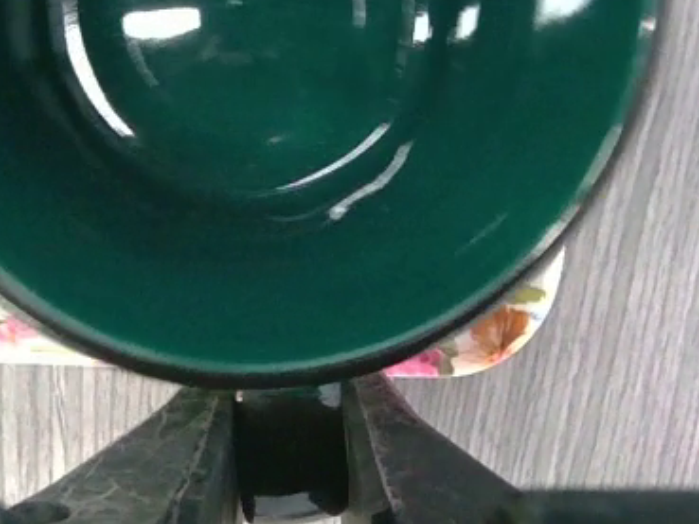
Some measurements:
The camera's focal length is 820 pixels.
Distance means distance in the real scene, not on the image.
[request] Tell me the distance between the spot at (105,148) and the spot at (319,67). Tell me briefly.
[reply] 1.4 inches
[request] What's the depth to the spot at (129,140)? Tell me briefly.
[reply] Looks like 4.9 inches.
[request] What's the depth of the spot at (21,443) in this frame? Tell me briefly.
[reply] Close to 7.2 inches.
